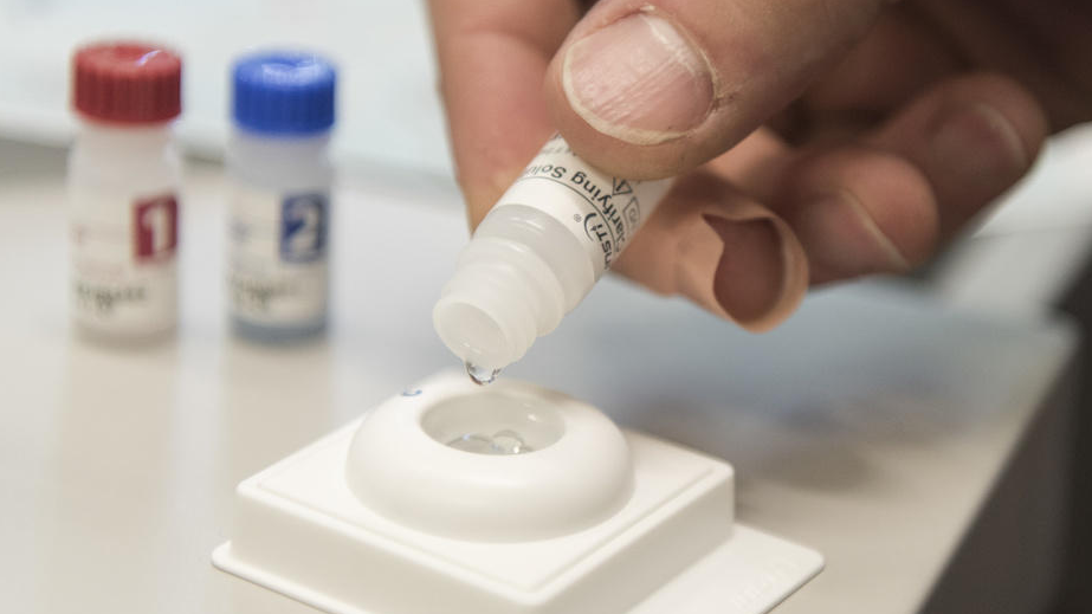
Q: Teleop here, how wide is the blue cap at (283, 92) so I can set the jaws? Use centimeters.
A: 1.3cm
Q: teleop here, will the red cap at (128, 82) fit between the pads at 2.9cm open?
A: Yes
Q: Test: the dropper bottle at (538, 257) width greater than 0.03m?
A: No
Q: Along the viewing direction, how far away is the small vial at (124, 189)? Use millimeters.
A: 291mm
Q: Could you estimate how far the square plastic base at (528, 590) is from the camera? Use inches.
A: 9.2in
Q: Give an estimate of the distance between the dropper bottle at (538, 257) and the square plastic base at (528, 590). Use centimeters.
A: 3.9cm
